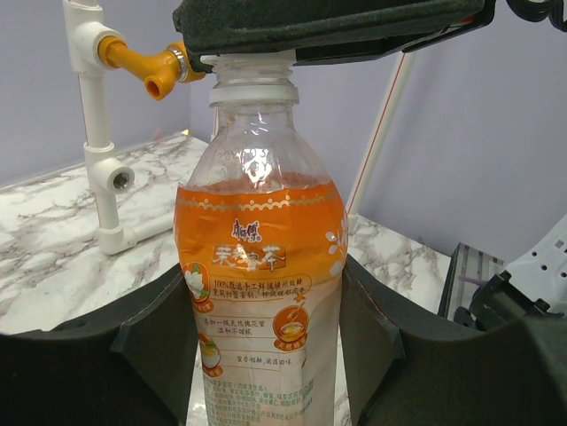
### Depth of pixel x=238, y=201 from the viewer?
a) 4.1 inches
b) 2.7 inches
a)

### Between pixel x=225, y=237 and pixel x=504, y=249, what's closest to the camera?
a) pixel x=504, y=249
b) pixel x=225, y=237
b)

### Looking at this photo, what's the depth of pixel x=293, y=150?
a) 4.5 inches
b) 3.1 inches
a)

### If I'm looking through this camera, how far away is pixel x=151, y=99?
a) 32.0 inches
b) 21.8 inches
a)

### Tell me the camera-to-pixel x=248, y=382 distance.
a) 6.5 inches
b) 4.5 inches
b)

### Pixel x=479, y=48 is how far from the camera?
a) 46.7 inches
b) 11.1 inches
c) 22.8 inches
c)

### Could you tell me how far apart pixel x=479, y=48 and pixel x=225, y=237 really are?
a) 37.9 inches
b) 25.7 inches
b)

